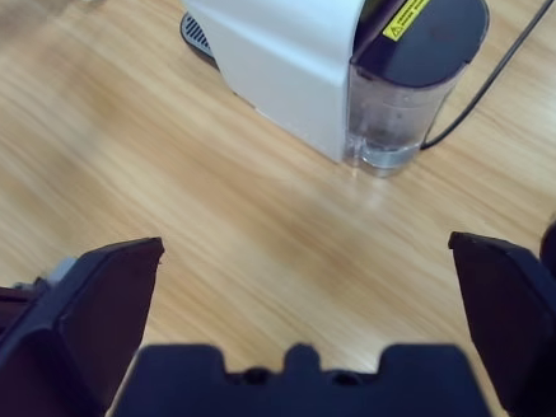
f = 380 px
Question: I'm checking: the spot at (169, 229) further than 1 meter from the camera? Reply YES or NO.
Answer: NO

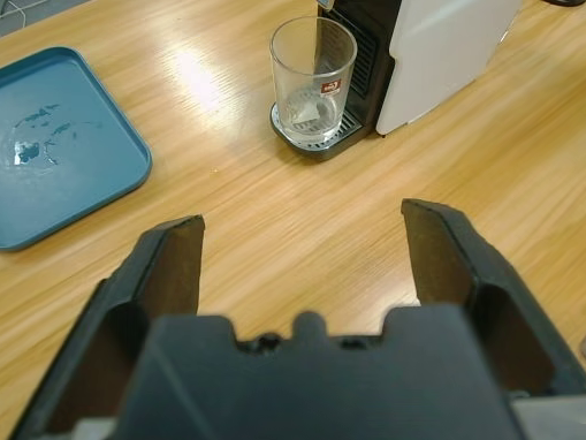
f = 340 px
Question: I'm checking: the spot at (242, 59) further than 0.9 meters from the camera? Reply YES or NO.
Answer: NO

